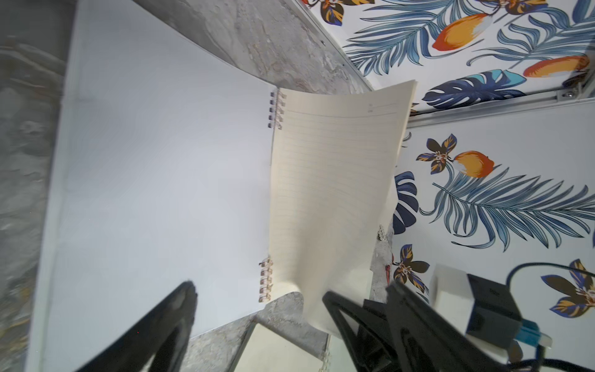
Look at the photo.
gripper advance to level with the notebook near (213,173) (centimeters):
13.0
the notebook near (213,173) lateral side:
left
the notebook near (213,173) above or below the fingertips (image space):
above
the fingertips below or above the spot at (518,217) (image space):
below
